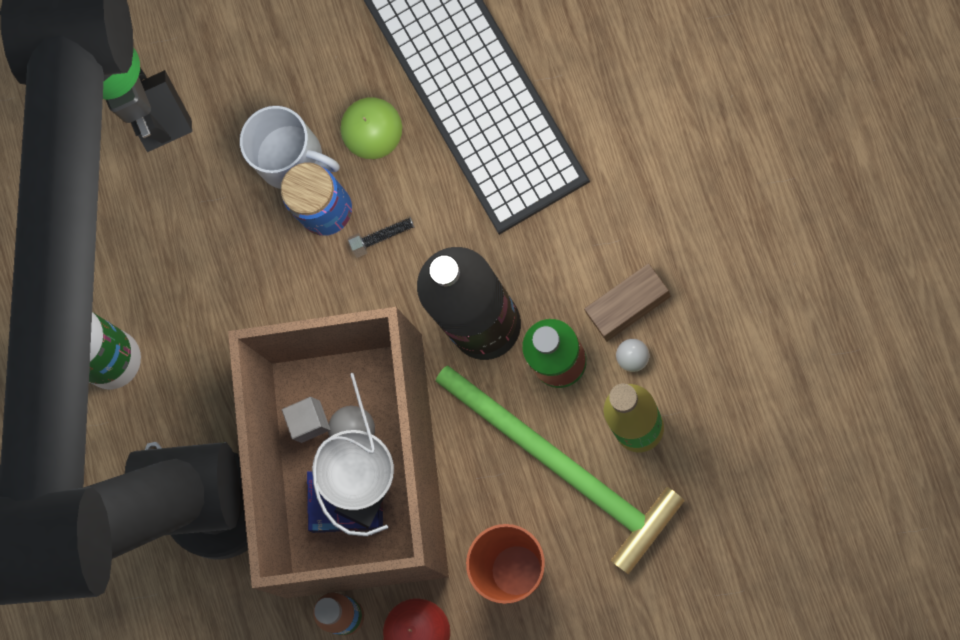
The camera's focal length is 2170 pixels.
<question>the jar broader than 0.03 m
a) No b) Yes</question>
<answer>b</answer>
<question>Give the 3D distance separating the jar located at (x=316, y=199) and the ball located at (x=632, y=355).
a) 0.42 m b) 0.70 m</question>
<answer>a</answer>
